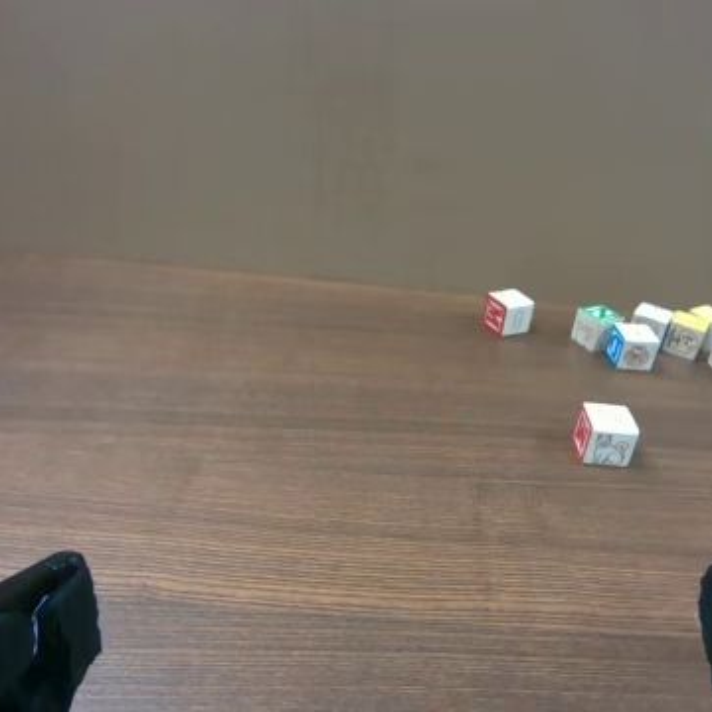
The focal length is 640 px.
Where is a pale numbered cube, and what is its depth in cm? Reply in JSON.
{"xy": [631, 339], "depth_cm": 53.9}
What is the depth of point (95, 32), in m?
0.519
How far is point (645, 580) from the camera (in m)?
0.342
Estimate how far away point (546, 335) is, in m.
0.591
